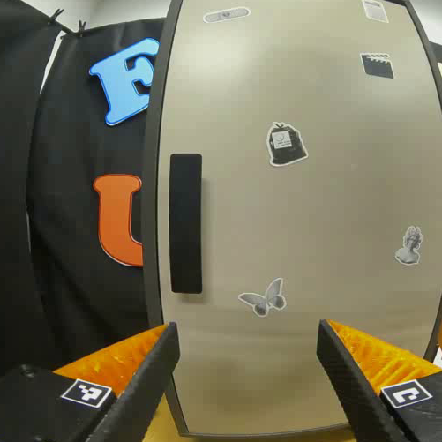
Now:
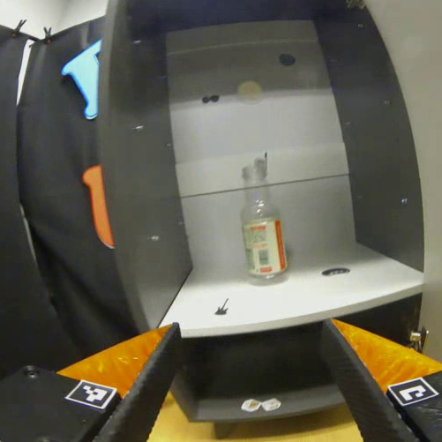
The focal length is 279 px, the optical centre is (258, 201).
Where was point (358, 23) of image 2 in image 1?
hidden
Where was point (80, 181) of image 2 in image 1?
[91, 186]
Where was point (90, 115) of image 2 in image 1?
[111, 121]
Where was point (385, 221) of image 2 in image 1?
hidden
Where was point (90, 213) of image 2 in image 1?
[96, 218]
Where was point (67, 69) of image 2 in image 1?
[95, 69]
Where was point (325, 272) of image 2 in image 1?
hidden
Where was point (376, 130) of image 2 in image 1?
hidden
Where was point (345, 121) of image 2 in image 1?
hidden
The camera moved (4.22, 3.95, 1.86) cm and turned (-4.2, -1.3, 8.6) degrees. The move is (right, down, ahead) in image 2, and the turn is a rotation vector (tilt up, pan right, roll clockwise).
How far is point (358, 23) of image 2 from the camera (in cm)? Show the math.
Same point in image 1: hidden, so can't triangulate
Estimated depth ≈ 32.6 cm
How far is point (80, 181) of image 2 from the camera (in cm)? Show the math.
Same point in image 1: (91, 186)
Lens distortion: too large to triangulate
Estimated depth ≈ 71.9 cm
